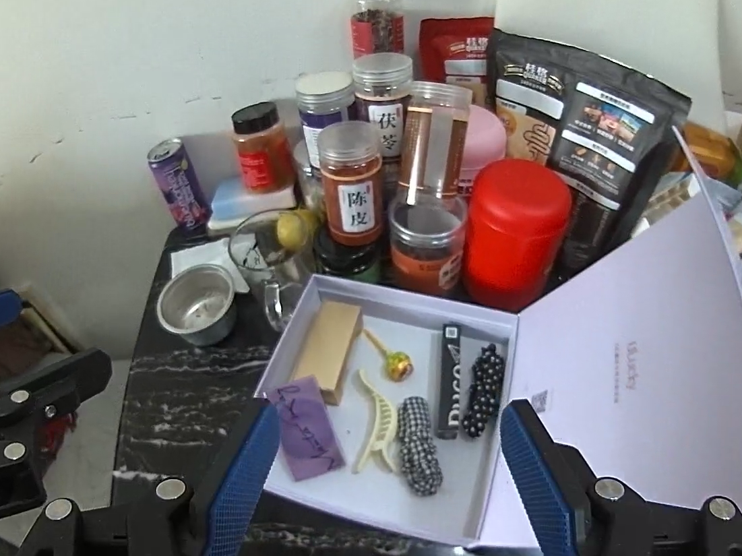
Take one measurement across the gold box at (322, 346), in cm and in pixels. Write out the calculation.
Physical span ≈ 4.6 cm
Edge pixels: (304, 341), (347, 355)
Span in the image = √((347 - 304)² + (355 - 341)²) = 45 px
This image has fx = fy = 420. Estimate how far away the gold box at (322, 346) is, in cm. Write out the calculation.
Distance from the camera = focal length · physical span / span in the image = 420 · 4.6 / 45 = 42.9 cm
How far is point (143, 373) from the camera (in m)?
0.436
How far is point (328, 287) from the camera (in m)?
0.449
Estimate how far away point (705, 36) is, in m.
0.372
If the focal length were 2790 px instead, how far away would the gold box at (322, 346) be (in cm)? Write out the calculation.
Distance from the camera = focal length · physical span / span in the image = 2790 · 4.6 / 45 = 285.2 cm
